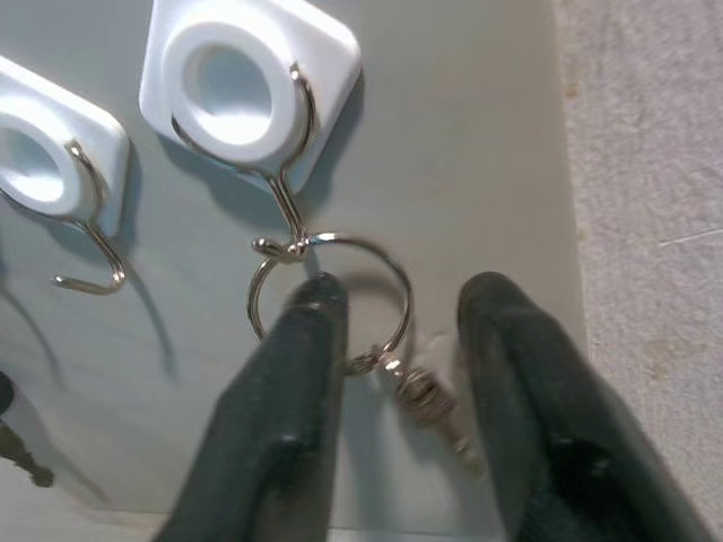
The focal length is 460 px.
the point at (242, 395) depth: 67 mm
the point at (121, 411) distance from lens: 191 mm
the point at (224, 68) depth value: 87 mm
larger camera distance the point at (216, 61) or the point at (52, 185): the point at (52, 185)
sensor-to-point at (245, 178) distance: 106 mm
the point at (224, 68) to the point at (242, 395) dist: 61 mm
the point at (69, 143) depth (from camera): 105 mm
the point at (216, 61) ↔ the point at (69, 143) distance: 46 mm
